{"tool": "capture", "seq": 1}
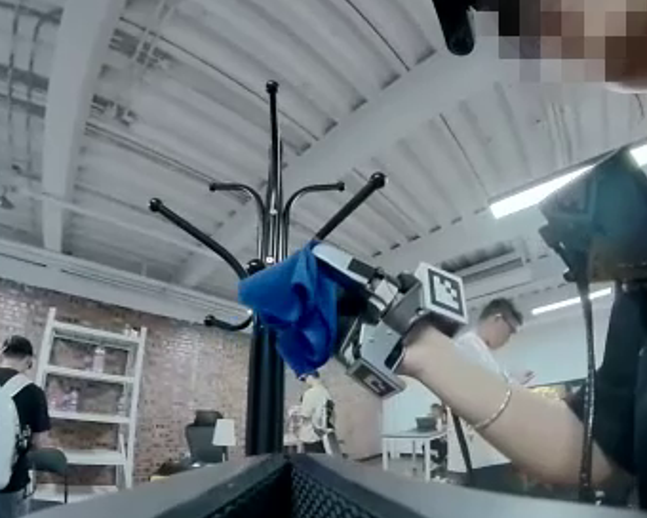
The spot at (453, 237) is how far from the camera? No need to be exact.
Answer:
2.9 m
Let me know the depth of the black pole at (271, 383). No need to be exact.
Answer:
0.3 m
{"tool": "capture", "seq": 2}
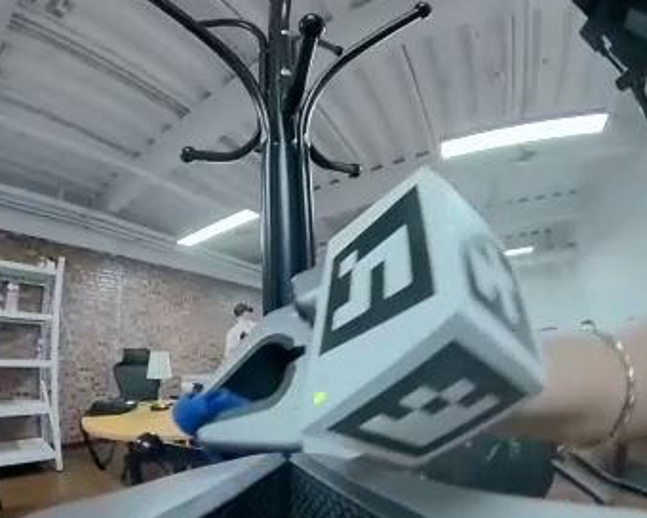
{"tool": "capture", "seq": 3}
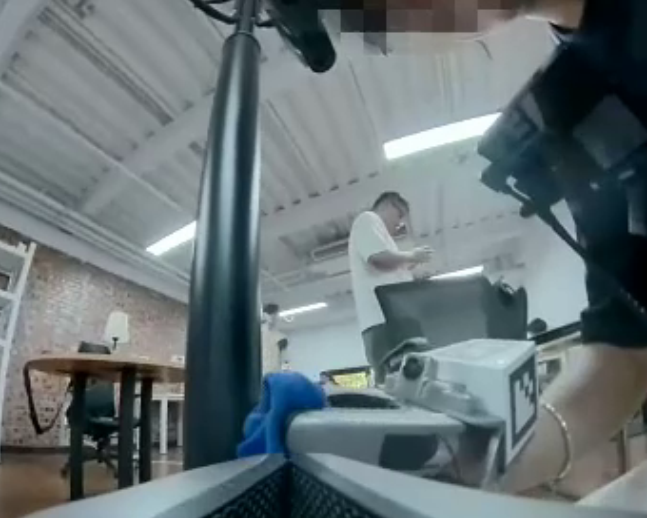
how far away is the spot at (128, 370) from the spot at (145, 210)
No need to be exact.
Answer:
2.7 m
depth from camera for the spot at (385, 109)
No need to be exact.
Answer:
2.6 m
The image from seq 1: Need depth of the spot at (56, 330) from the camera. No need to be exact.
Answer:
2.1 m
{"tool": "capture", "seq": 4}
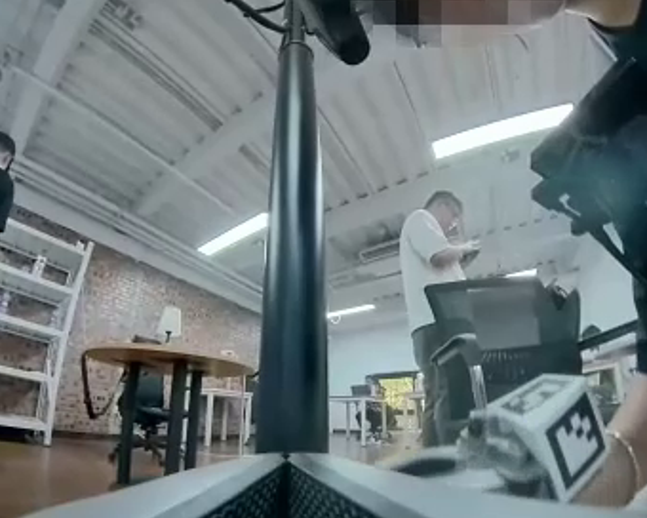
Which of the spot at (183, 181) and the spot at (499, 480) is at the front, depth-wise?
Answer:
the spot at (499, 480)
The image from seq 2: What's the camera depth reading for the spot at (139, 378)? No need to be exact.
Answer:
2.2 m
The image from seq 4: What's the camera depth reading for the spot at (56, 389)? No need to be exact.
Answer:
1.6 m
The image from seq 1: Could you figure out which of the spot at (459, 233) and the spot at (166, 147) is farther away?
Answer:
the spot at (459, 233)
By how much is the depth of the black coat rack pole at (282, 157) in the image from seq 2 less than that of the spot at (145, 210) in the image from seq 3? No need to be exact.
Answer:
2.9 m
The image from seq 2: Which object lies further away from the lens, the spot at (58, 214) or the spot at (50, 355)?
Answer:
the spot at (58, 214)
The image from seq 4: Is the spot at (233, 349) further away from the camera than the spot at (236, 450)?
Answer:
yes
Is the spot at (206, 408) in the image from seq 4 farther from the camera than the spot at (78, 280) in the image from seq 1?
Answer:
yes
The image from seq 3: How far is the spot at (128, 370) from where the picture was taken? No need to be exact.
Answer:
1.1 m
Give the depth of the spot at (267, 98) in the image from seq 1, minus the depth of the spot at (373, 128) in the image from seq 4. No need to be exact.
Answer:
-1.0 m
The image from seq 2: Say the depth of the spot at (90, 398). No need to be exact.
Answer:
2.3 m
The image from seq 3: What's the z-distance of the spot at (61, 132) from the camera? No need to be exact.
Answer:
2.0 m
